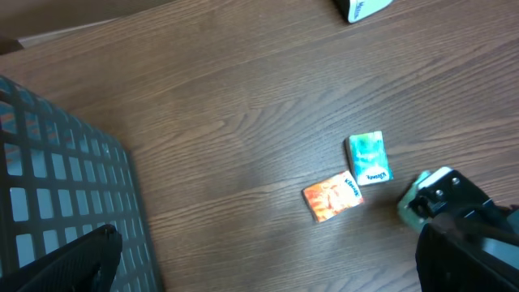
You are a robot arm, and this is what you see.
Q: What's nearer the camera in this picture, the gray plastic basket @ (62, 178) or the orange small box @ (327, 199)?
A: the gray plastic basket
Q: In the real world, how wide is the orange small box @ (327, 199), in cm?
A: 4.8 cm
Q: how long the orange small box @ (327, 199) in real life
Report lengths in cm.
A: 7.3 cm
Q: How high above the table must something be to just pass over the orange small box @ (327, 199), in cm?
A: 3.1 cm
